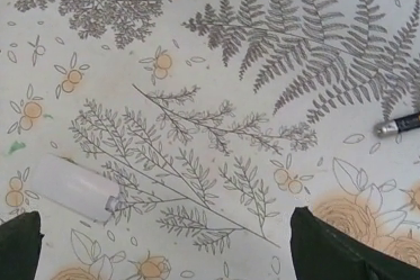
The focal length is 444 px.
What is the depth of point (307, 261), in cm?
13.2
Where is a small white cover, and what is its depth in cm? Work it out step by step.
Pixel: (75, 188)
Opposite edges: (35, 167), (119, 209)
Size in the image = sqrt((119 - 35)^2 + (209 - 167)^2) = 94 px
Real size: about 6.4 cm
Distance = focal length * real size / size in the image = 444 * 6.4 / 94 = 30.2 cm
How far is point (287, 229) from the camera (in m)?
0.27
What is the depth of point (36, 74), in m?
0.30
